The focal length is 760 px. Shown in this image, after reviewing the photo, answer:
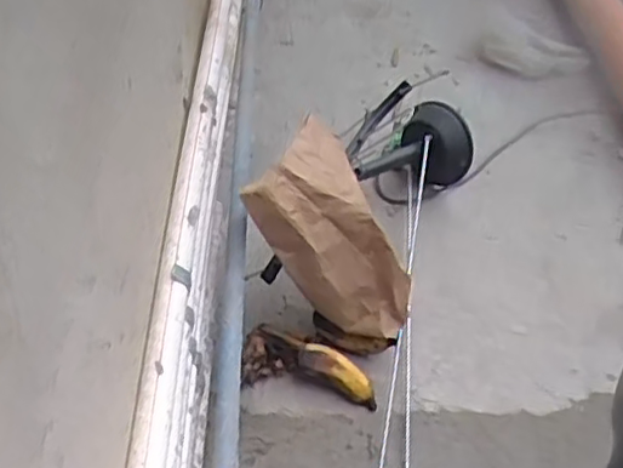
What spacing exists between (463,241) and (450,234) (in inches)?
0.81

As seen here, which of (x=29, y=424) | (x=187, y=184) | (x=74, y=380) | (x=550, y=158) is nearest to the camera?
(x=29, y=424)

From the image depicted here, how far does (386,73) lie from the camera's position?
3.937ft

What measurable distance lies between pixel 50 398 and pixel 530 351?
0.702 meters

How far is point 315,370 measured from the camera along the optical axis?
83.0 centimetres

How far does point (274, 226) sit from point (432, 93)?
16.07 inches

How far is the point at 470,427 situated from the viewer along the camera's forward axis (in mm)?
836

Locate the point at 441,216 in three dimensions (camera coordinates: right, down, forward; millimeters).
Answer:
(182, -25, 1051)

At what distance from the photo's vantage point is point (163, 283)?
1.923 feet

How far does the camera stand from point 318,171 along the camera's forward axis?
0.746m

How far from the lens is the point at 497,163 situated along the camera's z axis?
1.145 metres

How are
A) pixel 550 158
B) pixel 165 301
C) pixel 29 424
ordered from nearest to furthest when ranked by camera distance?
pixel 29 424 < pixel 165 301 < pixel 550 158

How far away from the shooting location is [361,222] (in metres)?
0.778

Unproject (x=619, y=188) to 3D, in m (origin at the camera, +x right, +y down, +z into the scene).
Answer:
(0.473, -0.070, 1.149)

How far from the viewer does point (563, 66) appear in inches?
50.94

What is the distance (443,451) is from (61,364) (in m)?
0.561

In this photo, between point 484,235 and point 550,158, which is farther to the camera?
point 550,158

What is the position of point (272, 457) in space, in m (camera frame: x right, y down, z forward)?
(-0.041, 0.233, 0.788)

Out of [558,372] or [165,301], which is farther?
[558,372]

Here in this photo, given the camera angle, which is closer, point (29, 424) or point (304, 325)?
point (29, 424)

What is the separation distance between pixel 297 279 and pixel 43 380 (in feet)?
1.585

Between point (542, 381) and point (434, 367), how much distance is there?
0.132 m

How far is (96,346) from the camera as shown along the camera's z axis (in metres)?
0.409
